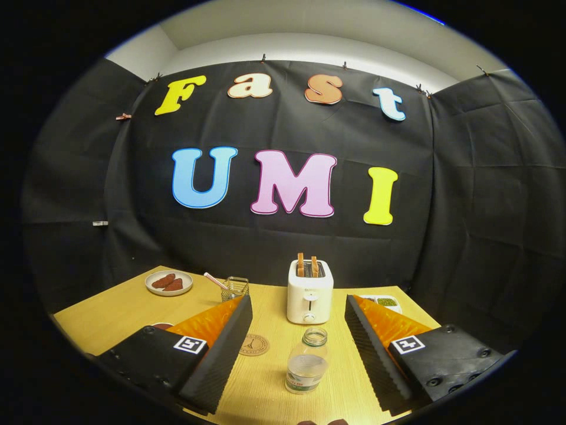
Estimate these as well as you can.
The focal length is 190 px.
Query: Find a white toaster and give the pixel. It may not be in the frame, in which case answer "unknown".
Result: (309, 291)
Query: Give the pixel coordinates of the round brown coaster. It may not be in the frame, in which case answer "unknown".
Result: (254, 345)
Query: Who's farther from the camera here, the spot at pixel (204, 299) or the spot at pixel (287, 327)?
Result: The spot at pixel (204, 299)
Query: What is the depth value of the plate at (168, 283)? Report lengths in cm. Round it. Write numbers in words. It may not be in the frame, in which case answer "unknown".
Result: Fifty-nine centimetres
